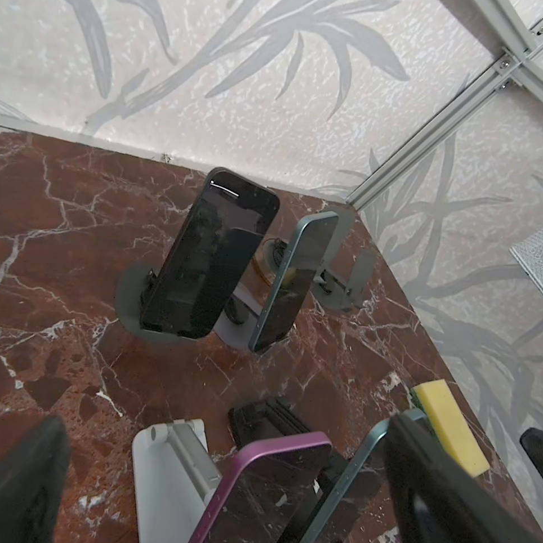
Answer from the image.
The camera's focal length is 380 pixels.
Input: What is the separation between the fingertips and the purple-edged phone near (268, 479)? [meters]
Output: 0.135 m
